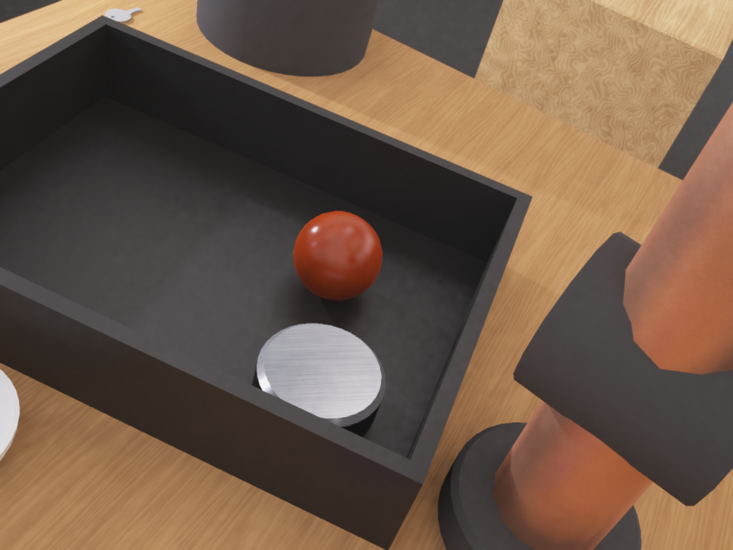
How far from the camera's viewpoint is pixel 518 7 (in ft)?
4.639

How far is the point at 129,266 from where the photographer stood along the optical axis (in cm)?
58.3

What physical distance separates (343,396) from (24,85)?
0.349 meters

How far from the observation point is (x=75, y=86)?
67.3 centimetres

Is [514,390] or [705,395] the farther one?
[514,390]

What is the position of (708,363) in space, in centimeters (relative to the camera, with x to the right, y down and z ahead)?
(14.6, 3.8, 33.8)

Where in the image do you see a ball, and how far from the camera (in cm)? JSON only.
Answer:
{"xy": [337, 256], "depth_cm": 56.1}

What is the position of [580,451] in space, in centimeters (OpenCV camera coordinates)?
(10.8, 8.9, 39.9)

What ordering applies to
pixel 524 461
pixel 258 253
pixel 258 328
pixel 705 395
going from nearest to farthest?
pixel 705 395, pixel 524 461, pixel 258 328, pixel 258 253

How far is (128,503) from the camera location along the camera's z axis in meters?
0.456

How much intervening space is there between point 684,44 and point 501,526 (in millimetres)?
1098

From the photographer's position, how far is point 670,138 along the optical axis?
1407 millimetres

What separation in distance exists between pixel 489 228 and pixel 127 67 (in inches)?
13.60

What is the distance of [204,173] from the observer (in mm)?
680

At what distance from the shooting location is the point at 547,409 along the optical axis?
42.1cm

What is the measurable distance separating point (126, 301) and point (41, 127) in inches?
7.64

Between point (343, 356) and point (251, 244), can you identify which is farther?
point (251, 244)

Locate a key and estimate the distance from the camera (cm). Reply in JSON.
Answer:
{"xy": [121, 14], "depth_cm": 83.6}

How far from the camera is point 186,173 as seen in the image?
26.57 inches
